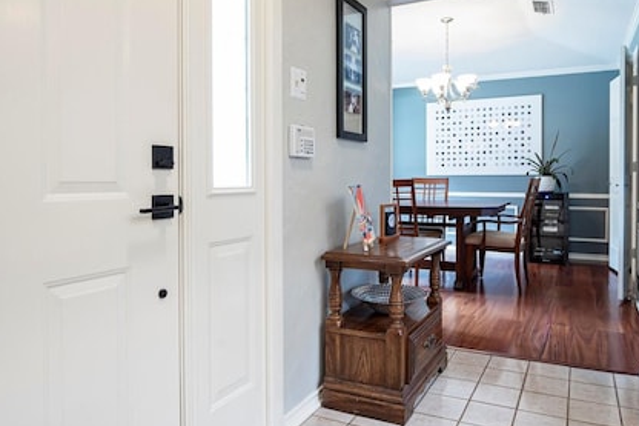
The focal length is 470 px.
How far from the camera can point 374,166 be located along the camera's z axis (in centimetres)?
276

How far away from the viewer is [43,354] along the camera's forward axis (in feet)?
3.89

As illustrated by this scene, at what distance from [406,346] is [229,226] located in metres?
0.95

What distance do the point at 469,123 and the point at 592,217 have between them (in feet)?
6.92

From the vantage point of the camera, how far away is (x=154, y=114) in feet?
4.59

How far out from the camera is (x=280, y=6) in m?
1.87

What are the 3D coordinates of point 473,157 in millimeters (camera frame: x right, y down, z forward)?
(2311, -835, 6815)

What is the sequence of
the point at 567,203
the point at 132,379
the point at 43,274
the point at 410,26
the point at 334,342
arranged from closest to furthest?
the point at 43,274 → the point at 132,379 → the point at 334,342 → the point at 410,26 → the point at 567,203

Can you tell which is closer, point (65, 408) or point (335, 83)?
point (65, 408)

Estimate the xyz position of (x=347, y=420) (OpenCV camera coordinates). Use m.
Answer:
(0.13, 0.91, 2.17)

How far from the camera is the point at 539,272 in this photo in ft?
17.0

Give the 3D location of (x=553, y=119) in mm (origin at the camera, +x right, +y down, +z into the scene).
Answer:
(3217, -1289, 6150)

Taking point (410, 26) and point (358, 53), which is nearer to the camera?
point (358, 53)

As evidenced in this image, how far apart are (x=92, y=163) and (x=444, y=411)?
5.96 feet

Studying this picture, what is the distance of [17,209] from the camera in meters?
1.11

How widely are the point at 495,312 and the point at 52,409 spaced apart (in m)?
3.20

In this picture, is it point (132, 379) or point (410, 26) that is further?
point (410, 26)

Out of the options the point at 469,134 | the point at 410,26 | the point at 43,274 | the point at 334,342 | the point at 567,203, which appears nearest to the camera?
the point at 43,274

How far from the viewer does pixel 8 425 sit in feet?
3.72

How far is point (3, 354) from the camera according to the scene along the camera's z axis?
111 cm

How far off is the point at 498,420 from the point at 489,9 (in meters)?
3.47

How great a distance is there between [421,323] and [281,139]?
110cm

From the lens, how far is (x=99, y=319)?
1.30m
